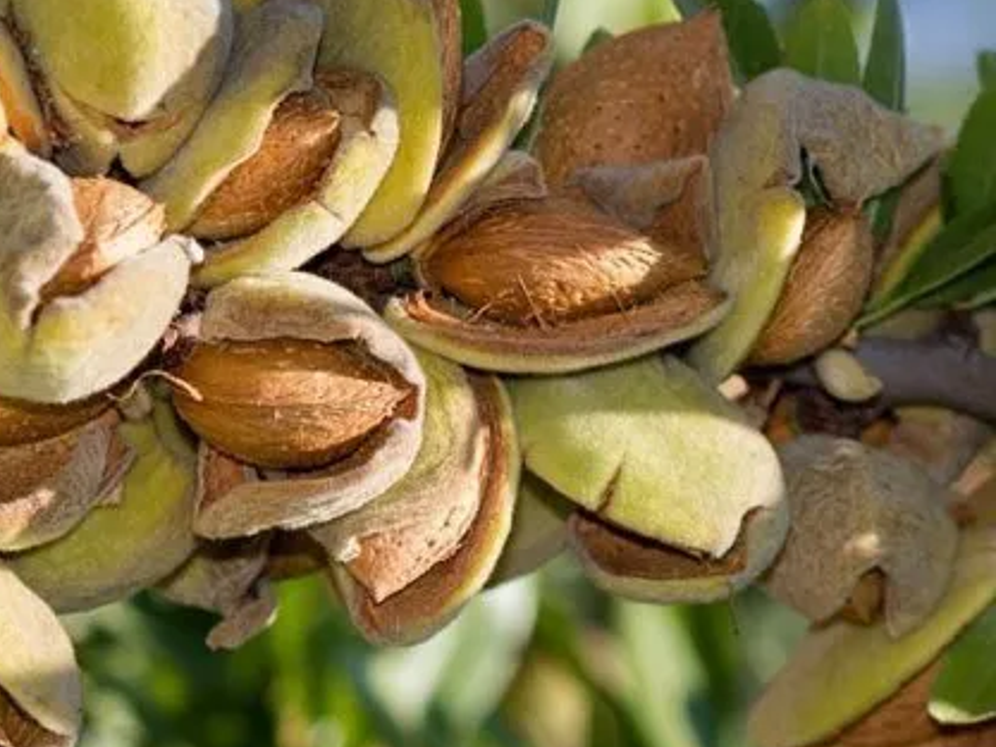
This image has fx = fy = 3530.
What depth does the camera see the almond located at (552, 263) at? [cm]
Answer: about 42.8 cm
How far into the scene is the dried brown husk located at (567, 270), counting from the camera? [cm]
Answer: about 43.0 cm
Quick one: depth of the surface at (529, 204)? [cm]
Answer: about 43.6 cm
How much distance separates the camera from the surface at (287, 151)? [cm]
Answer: about 41.5 cm
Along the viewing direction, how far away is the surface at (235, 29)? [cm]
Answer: about 42.4 cm
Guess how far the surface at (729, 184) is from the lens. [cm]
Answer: about 44.3 cm
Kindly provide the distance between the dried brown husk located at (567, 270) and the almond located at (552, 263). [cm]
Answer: about 0.2 cm
